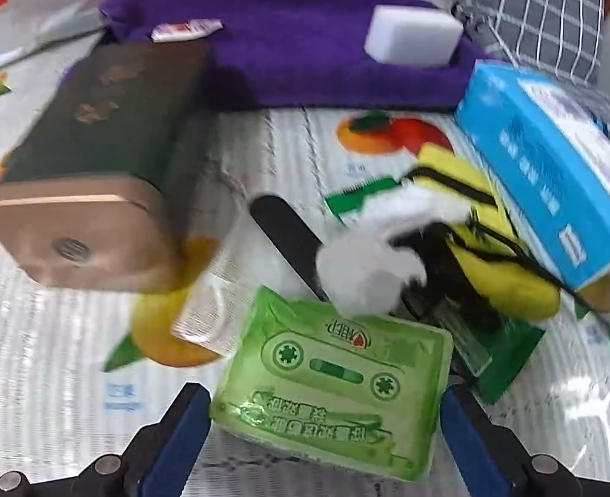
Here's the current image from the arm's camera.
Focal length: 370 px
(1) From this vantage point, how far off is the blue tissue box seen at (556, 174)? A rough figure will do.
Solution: 18cm
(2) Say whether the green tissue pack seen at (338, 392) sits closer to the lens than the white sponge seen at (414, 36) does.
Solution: Yes
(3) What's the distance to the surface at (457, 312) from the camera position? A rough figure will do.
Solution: 16cm
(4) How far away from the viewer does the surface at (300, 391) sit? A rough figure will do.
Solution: 11cm
